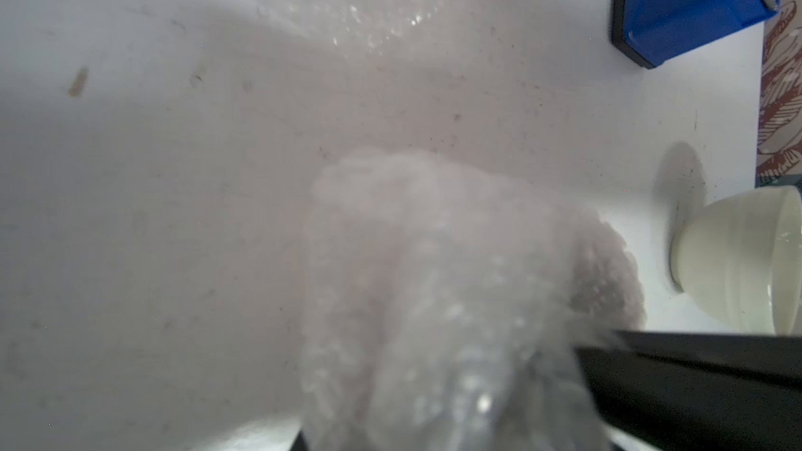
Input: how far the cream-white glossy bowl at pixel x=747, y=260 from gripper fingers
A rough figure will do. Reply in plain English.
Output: Around 303 millimetres, I'd say.
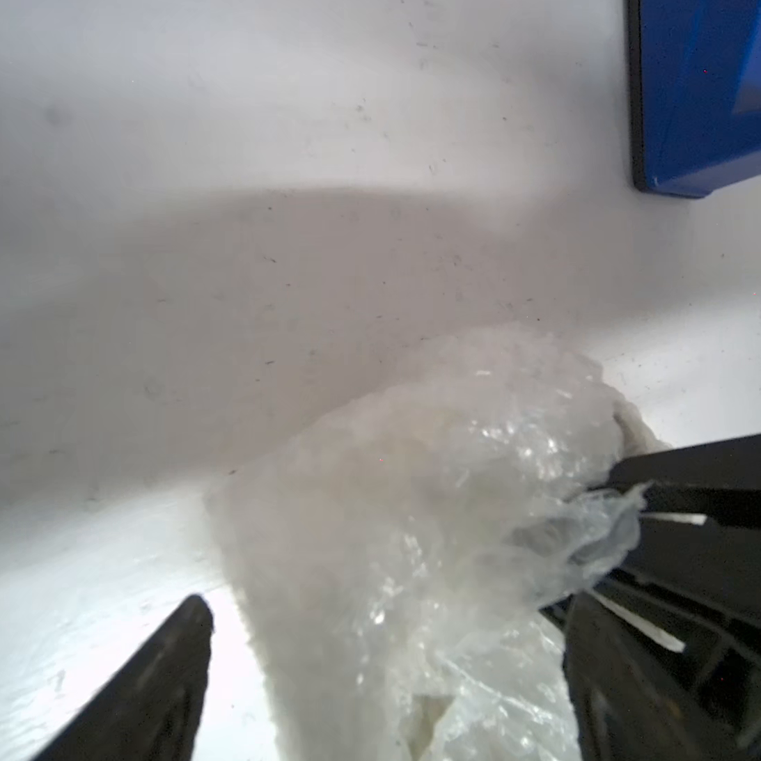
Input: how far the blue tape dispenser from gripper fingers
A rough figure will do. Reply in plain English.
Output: Around 244 millimetres, I'd say.
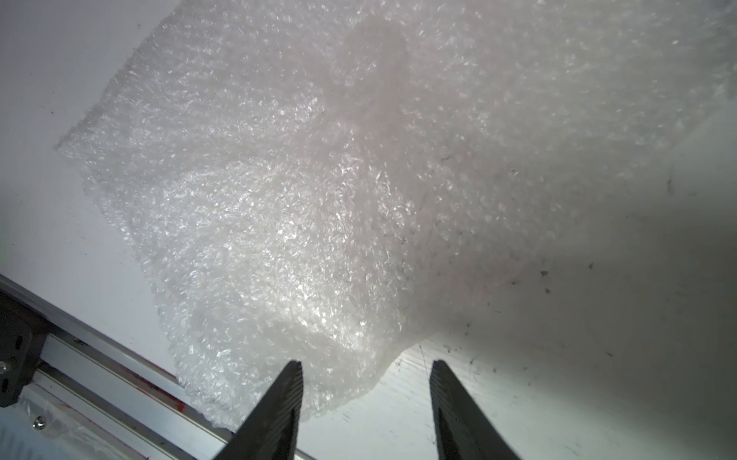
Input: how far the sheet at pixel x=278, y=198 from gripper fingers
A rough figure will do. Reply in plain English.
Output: Around 128 millimetres, I'd say.
